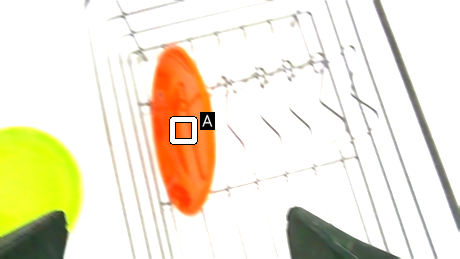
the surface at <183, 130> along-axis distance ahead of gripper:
0.149 m
